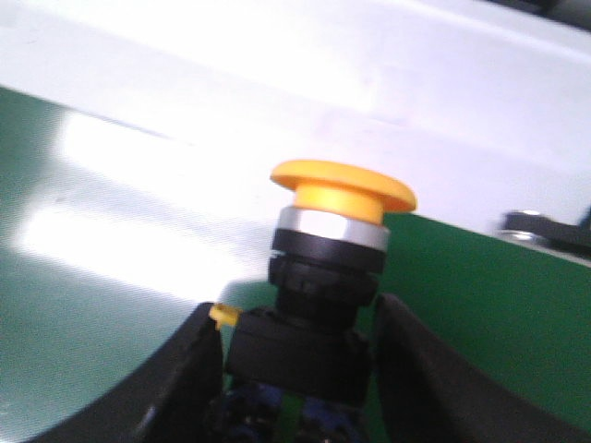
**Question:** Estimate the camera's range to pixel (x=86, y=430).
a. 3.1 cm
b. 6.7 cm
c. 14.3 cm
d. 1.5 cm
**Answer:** b. 6.7 cm

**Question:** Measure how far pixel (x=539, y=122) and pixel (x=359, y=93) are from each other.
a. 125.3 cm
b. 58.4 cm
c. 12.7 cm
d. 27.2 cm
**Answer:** c. 12.7 cm

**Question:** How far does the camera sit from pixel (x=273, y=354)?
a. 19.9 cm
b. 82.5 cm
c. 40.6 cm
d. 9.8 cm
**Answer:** d. 9.8 cm

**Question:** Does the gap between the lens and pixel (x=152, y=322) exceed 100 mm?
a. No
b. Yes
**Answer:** b. Yes

